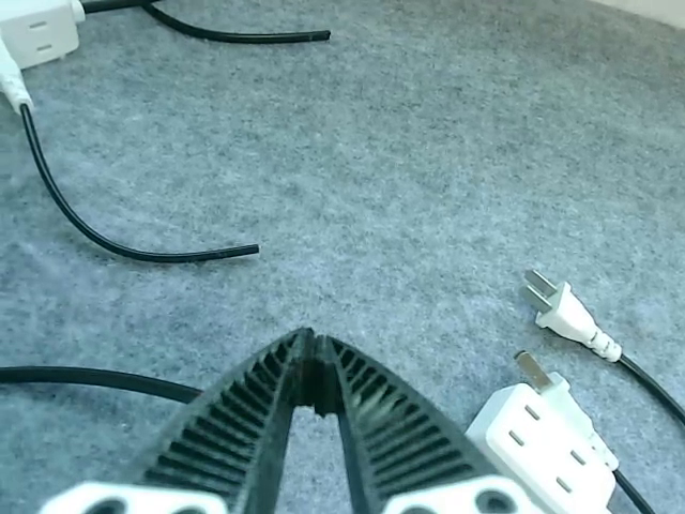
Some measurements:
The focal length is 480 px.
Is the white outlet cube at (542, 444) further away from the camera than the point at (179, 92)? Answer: No.
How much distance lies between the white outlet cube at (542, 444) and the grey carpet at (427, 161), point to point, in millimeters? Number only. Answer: 153
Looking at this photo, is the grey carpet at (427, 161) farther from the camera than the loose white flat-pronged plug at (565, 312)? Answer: Yes.
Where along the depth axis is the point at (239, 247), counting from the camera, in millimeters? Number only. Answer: 200
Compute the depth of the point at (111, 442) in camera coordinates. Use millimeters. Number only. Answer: 158
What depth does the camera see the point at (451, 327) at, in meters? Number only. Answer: 0.213
